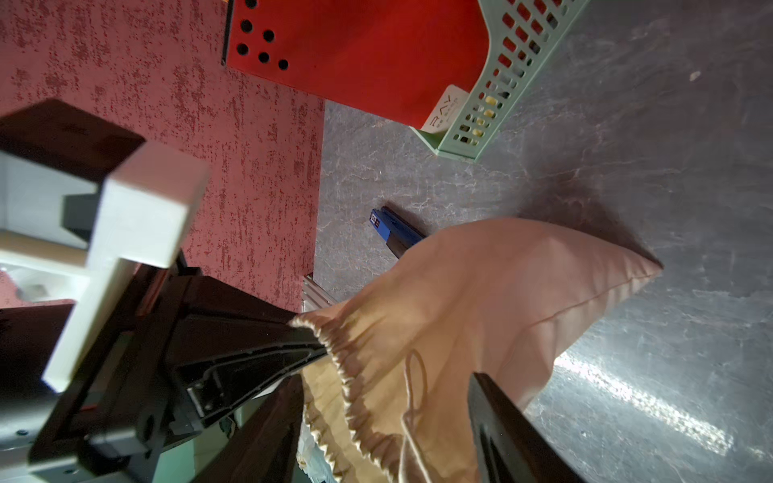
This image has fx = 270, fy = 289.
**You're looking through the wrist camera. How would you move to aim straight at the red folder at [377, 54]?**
Adjust 0.3 inches left and 4.5 inches up.

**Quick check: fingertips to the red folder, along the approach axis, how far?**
Roughly 8.7 inches ahead of the tips.

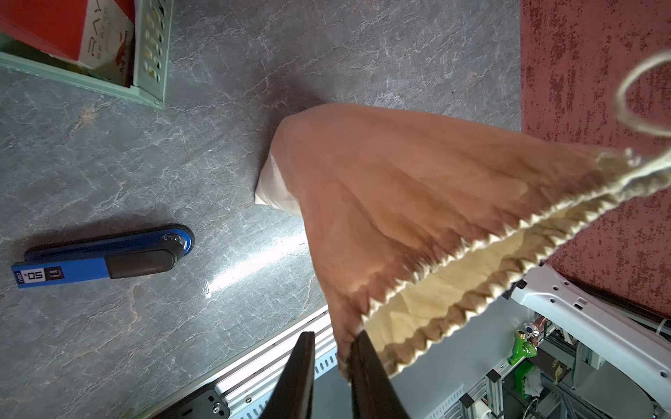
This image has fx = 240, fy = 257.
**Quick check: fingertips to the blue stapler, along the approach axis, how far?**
Roughly 5.3 inches ahead of the tips.

